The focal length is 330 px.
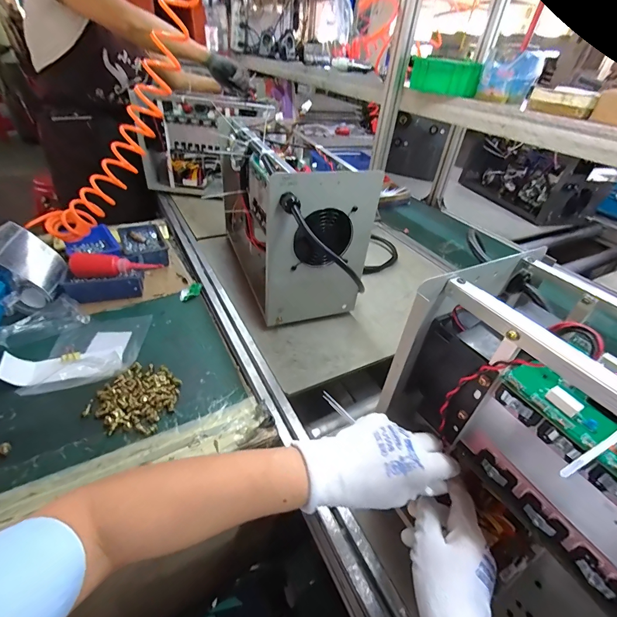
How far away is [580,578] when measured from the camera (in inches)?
10.51

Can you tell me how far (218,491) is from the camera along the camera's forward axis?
0.278 m

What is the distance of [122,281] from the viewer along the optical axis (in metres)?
0.663

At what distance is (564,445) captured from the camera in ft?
0.827

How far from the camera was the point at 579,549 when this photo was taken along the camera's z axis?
0.875 feet

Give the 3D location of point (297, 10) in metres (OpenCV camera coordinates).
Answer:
(-0.074, -1.925, 2.127)

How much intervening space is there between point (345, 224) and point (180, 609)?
0.851 meters

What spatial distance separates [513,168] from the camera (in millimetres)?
1451

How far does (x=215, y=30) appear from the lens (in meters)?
1.865

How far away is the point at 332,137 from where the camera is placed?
2.357 m

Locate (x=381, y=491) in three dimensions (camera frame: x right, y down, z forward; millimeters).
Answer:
(64, 160, 289)

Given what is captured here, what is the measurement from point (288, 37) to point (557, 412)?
2.277 meters

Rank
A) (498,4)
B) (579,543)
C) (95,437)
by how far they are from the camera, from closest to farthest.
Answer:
1. (579,543)
2. (95,437)
3. (498,4)

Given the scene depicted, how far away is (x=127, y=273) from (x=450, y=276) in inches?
25.38

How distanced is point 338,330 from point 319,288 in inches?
5.96

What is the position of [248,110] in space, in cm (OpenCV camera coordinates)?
(-20.6, -67.7, 112.4)

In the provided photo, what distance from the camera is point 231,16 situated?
2.017m

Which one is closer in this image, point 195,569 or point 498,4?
point 195,569

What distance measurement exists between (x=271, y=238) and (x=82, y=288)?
1.318ft

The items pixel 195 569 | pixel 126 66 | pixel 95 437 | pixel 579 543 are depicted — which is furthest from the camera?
pixel 126 66

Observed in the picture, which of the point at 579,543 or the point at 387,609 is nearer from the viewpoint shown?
the point at 579,543

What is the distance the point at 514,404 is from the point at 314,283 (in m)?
0.560

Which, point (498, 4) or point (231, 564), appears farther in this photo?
point (498, 4)
